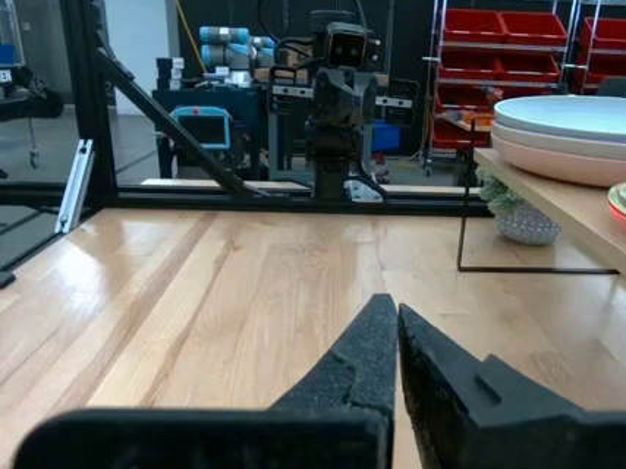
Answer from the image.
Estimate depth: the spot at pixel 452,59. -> 444 centimeters.
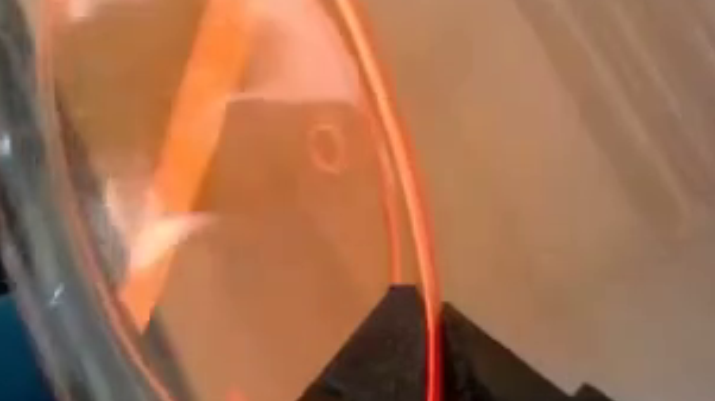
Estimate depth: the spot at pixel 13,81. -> 19 centimeters.
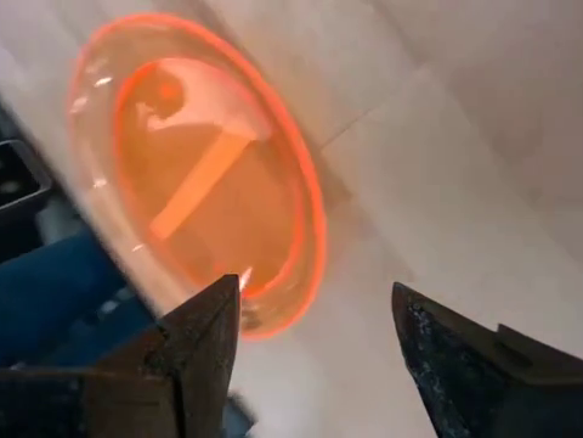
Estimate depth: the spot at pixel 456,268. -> 14 centimeters.
